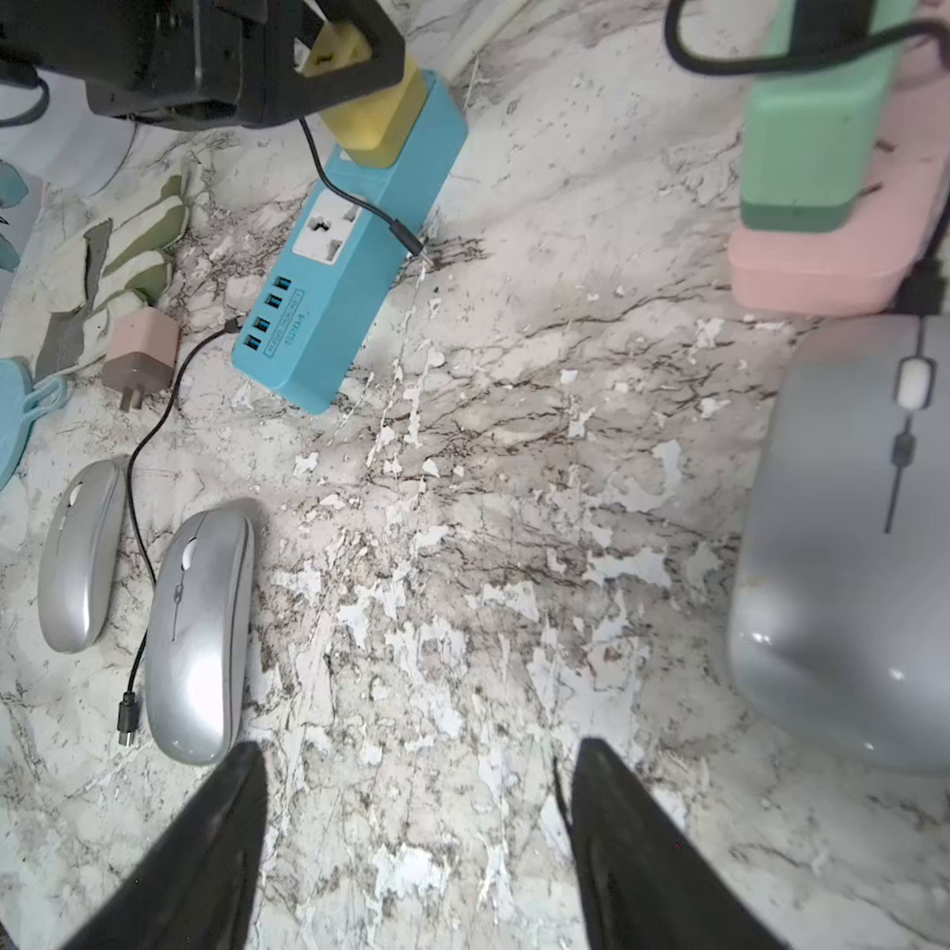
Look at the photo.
Q1. how far sideways is the sky-blue power strip located at <362, 271> from the tool tip
(a) left 0.021 meters
(b) right 0.021 meters
A1. a

Q2. How far vertically does the grey mouse located at <890, 535> sit from the gripper's forward line, in the gripper's own frame?
A2. Up 0.017 meters.

Q3. Would the gripper have to move left or right to meet the silver mouse located at <199, 633>?
(a) right
(b) left
A3. b

Q4. How big is the sideways gap from the hand to the grey mouse located at <890, 535>, and which way?
(a) right 0.118 meters
(b) left 0.118 meters
A4. a

Q5. how far forward must the claw go to be level with the grey mouse located at <890, 535>
(a) 0.048 meters
(b) 0.208 meters
(c) 0.100 meters
A5. a

Q6. Need the vertical delta between the gripper's pointing axis and the sky-blue power strip located at <362, 271> in tool coordinates.
(a) down 0.056 meters
(b) up 0.056 meters
A6. b

